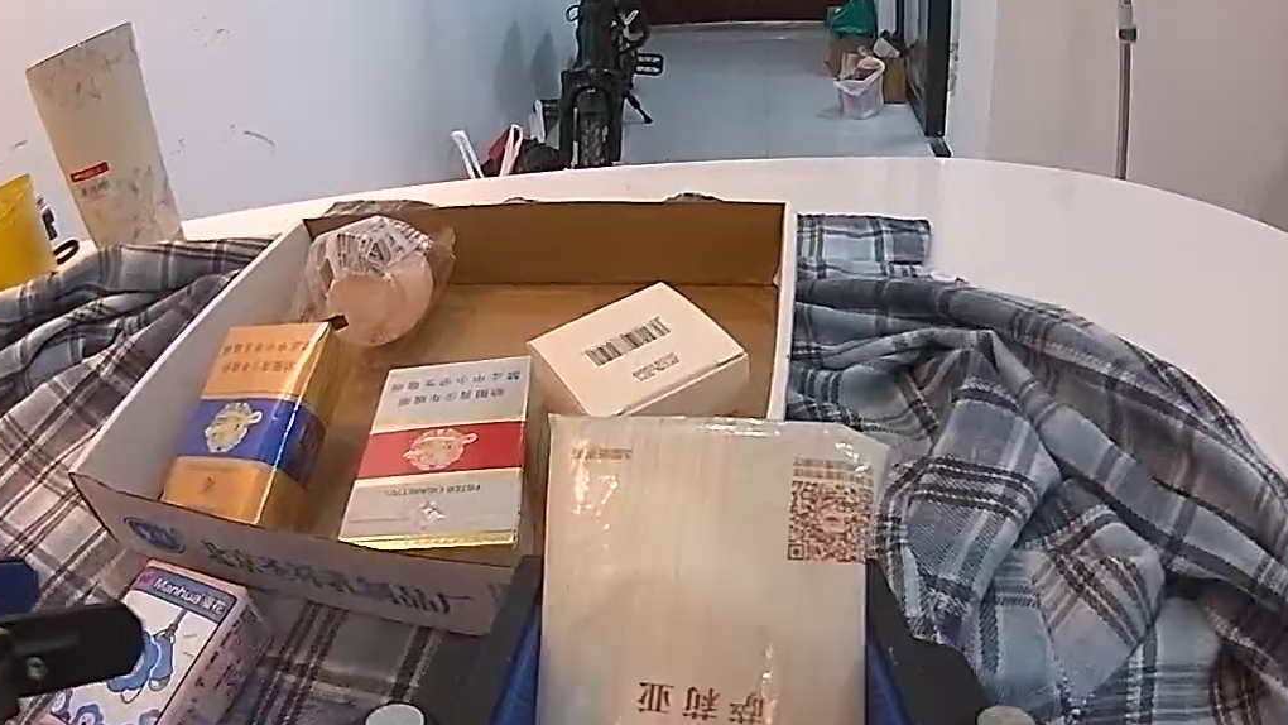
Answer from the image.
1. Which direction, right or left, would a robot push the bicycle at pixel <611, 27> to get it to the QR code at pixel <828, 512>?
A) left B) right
B) right
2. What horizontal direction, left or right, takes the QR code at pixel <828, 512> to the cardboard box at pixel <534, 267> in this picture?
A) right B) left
B) left
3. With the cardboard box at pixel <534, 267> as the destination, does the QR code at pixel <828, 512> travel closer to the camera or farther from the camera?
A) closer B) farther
B) farther
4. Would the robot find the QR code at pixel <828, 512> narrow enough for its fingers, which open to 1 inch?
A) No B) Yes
B) Yes
